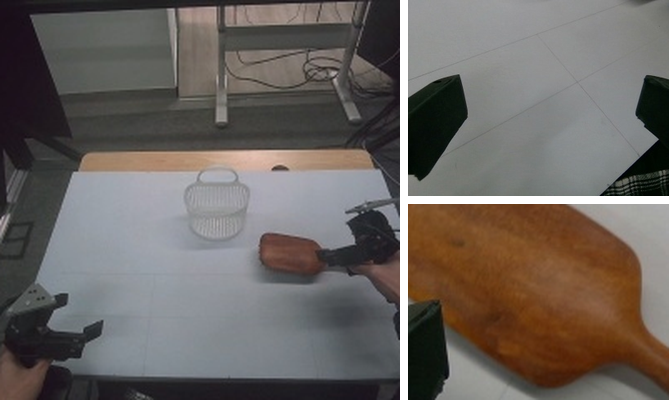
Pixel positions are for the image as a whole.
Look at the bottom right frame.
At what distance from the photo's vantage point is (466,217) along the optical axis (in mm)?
168

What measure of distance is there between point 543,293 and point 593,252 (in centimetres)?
3.1

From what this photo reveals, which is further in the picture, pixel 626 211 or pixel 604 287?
pixel 626 211

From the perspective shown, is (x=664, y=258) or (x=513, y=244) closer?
(x=513, y=244)

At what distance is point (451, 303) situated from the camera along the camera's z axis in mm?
163

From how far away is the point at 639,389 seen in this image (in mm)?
174

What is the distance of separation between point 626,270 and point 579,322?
0.113 feet

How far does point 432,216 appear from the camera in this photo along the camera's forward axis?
6.69 inches

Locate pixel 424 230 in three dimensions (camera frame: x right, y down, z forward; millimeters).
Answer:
(-53, -34, 169)

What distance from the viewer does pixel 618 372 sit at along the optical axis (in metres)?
0.179

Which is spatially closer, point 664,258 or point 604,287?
point 604,287

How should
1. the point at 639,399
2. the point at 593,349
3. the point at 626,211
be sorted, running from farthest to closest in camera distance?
the point at 626,211
the point at 639,399
the point at 593,349

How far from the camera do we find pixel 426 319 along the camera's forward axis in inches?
3.39

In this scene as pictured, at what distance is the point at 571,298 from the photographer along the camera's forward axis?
15.4 centimetres

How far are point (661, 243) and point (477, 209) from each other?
10.5cm

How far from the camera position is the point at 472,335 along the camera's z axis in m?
0.162

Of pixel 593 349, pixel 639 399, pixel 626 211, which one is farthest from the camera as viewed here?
pixel 626 211

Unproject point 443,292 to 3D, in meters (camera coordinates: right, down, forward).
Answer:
(-0.042, -0.004, 0.164)

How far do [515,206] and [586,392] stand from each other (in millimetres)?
101

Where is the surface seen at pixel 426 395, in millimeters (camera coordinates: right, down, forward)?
(-26, 22, 86)

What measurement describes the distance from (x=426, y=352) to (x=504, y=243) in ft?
0.287

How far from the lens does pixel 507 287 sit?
0.158 meters

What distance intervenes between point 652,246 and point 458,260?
10.9 centimetres
